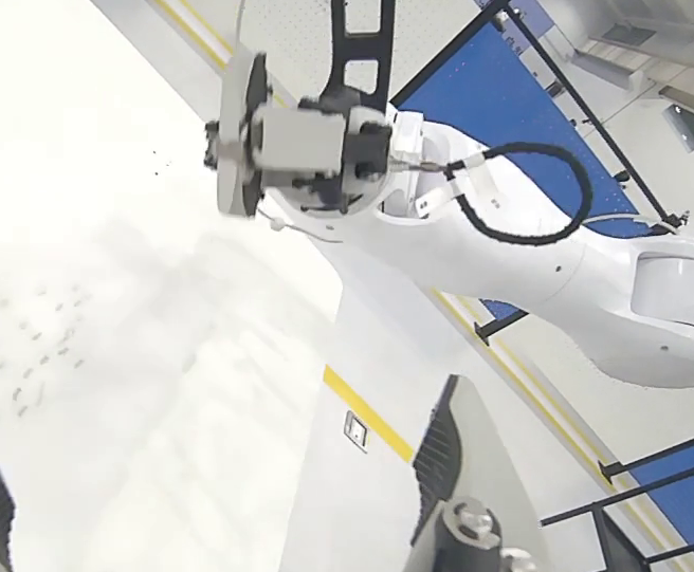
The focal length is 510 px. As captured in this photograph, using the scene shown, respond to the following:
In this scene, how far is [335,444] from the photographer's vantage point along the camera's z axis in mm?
1808

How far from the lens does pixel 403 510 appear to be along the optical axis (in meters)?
1.929

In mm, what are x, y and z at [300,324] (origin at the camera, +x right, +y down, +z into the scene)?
(-48, 40, 551)

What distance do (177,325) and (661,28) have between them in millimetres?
7699

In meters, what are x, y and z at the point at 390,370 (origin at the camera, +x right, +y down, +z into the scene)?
(0.203, 0.393, 2.445)

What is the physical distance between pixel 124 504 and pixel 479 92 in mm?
3003

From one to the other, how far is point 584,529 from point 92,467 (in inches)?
135.05

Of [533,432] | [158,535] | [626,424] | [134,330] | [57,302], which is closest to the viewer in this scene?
[158,535]

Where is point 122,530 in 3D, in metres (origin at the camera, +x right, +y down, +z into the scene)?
(-0.119, 0.133, 0.243)

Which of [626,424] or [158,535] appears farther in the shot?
[626,424]

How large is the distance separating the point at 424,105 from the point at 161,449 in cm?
294.1

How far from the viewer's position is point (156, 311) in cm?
36.7

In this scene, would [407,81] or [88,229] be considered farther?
[407,81]

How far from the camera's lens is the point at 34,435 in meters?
0.230

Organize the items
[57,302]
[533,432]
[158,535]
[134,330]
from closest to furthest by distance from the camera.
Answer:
[158,535]
[57,302]
[134,330]
[533,432]

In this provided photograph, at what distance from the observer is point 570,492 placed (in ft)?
11.151

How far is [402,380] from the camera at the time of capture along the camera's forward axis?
248.0 cm

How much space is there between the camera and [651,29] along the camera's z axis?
6.655 meters

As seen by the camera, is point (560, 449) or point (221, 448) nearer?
point (221, 448)

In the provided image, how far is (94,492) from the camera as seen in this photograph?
24.2 centimetres

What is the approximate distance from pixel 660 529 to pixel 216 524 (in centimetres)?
479.4

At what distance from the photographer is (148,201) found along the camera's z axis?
0.441 m

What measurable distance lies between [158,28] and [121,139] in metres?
2.475
